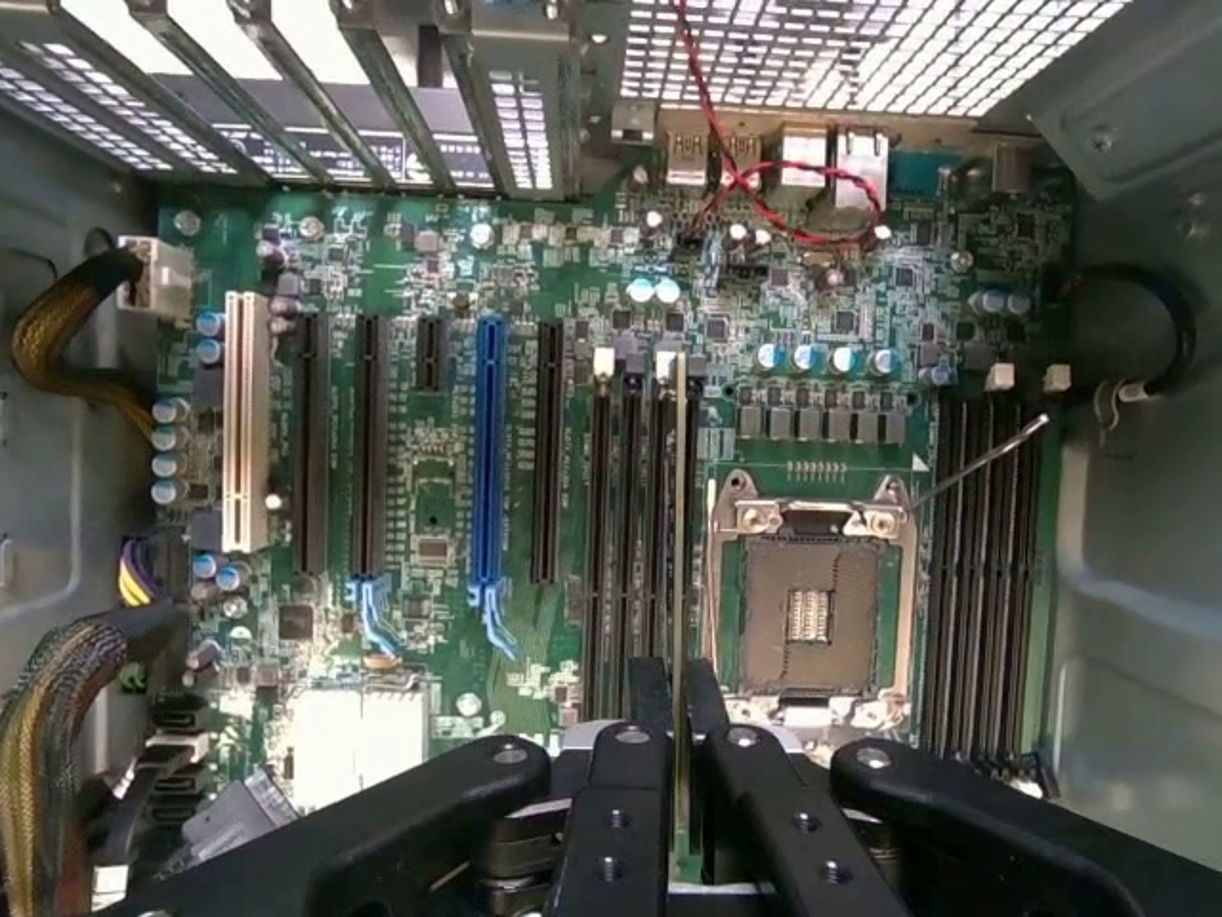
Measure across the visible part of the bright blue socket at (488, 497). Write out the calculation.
True size ~ 11.0 cm
Endpoints: (483, 316), (493, 646)
Size in pixels = sqrt((493 - 483)**2 + (646 - 316)**2) = 330 px
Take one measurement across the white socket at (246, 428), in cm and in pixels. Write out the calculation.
True size ~ 8.4 cm
Endpoints: (246, 293), (246, 553)
Size in pixels = 553 - 293 = 260 px
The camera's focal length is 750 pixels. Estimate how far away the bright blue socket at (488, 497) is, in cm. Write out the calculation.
Depth = focal length * true size / size in pixels = 750 * 11.0 / 330 = 25.0 cm
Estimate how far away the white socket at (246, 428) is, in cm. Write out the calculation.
Depth = focal length * true size / size in pixels = 750 * 8.4 / 260 = 24.2 cm
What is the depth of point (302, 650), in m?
0.26
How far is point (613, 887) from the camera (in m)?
0.07
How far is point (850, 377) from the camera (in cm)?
26.6
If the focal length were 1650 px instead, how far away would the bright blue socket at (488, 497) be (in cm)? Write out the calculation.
Depth = focal length * true size / size in pixels = 1650 * 11.0 / 330 = 55.0 cm
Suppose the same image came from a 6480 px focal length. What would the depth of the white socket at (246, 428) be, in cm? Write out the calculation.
Depth = focal length * true size / size in pixels = 6480 * 8.4 / 260 = 209.4 cm
